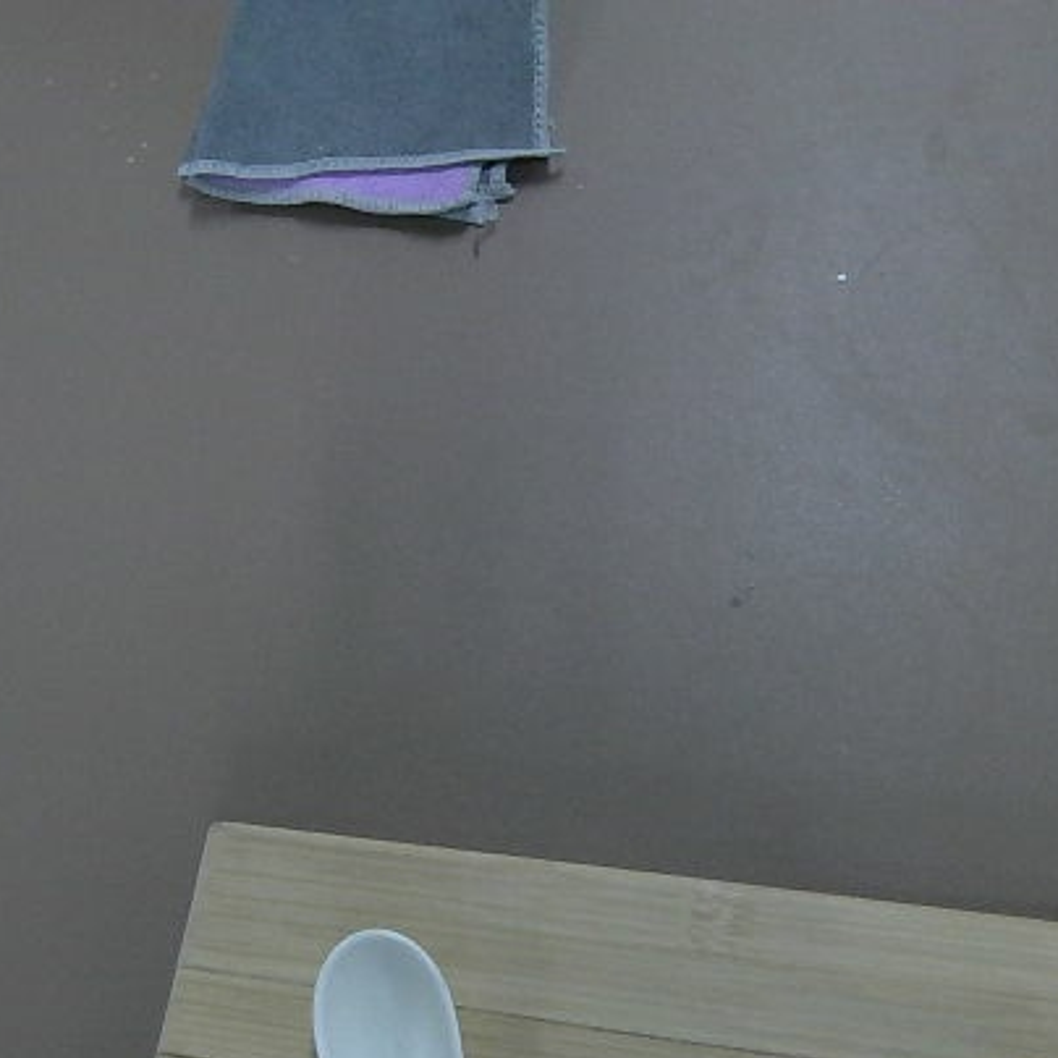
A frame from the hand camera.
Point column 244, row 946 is 1.7 cm above the work surface.
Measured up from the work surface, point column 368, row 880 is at 1.6 cm.
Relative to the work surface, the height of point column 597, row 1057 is 1.7 cm.
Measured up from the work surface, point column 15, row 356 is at 0.0 cm.
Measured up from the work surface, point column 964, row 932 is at 1.7 cm.
